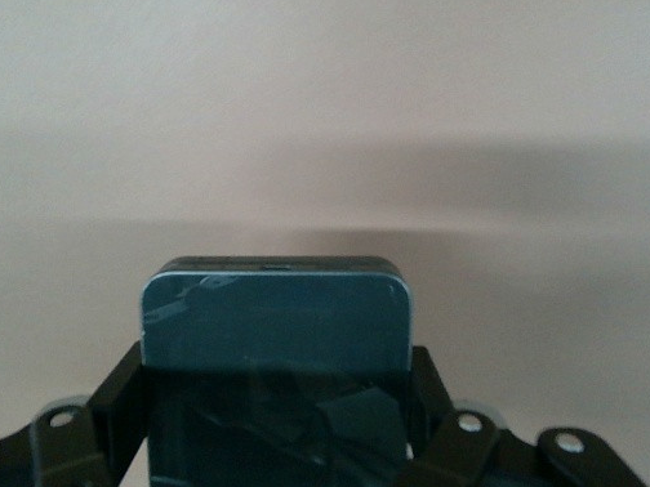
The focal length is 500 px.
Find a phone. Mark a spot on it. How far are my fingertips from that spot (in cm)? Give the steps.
Where the fingertips would meet: at (285, 363), depth ≈ 16.4 cm
Phone: at (279, 357), depth ≈ 13.6 cm
Ahead = object depth - fingertip depth = 13.6 - 16.4 = -2.8 cm
Right of the fingertips ≈ 0.0 cm
Down from the fingertips ≈ -1.2 cm
Distance = sqrt(ahead^2 + right^2 + down^2) = sqrt((-2.8)^2 + 0.0^2 + (-1.2)^2) = 3.0 cm
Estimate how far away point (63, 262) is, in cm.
24.3
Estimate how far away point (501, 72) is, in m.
0.21
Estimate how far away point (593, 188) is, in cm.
21.6
